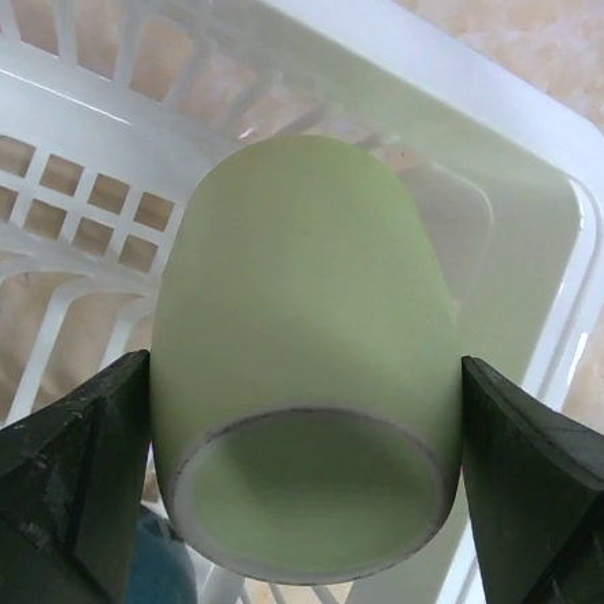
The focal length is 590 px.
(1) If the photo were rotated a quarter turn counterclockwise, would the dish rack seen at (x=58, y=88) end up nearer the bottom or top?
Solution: Bottom.
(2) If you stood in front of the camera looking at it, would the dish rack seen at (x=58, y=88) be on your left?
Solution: No.
